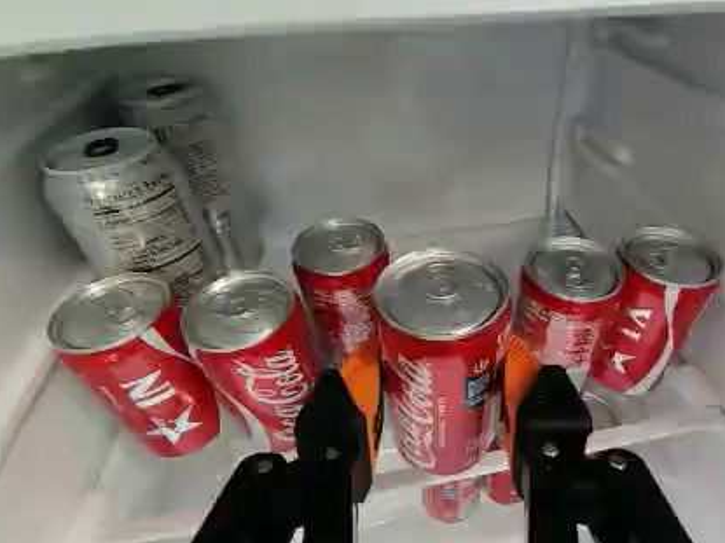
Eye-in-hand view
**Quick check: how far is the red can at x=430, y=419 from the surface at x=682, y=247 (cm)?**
Straight line: 17.8 cm.

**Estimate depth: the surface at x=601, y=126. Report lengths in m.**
0.336 m or so.

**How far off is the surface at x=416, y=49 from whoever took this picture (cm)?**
35.3 cm or so.

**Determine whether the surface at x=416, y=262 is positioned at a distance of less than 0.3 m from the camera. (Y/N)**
Y

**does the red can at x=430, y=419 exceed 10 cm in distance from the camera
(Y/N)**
Y

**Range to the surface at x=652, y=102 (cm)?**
Depth: 26.6 cm.

